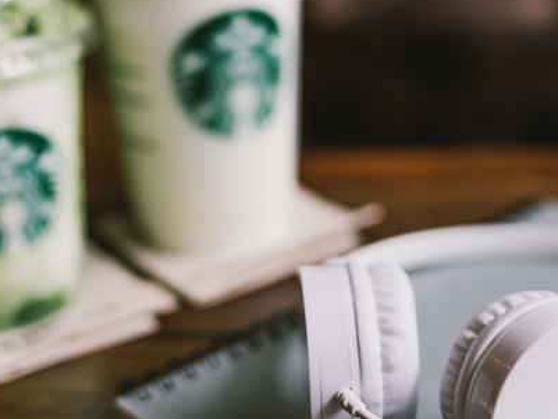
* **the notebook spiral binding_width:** 1 cm
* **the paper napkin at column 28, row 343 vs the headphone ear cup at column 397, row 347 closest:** the headphone ear cup
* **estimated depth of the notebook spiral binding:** 44 cm
